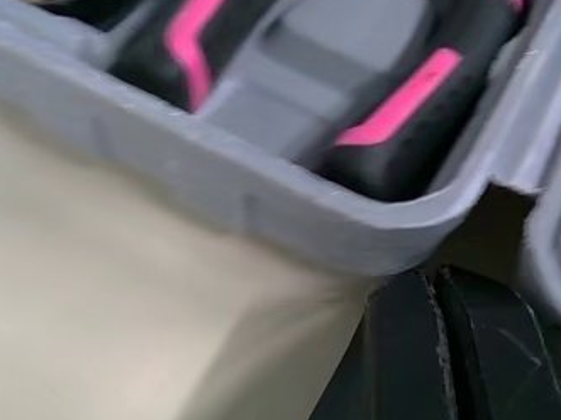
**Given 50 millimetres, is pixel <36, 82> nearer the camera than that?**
no

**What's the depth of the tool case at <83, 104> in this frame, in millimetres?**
About 95 millimetres.

